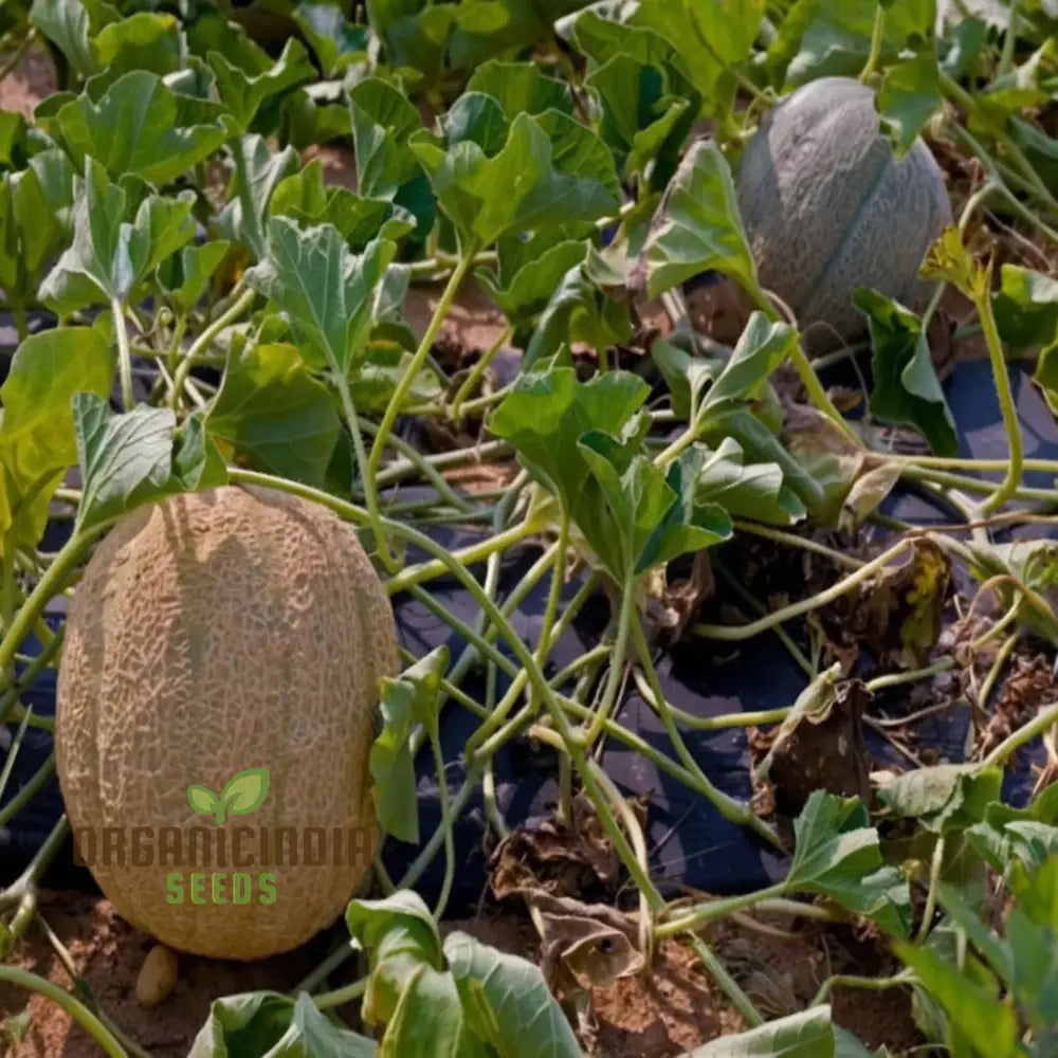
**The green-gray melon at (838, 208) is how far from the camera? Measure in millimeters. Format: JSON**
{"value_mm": 1499}

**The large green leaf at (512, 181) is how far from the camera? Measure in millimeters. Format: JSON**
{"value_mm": 1195}

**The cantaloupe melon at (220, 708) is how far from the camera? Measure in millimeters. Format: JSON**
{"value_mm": 1022}

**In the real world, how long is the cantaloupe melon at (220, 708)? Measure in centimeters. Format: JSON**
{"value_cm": 20.5}

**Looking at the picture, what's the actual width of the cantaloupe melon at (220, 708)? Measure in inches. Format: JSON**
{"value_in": 5.4}

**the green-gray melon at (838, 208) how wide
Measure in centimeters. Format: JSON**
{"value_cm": 12.9}

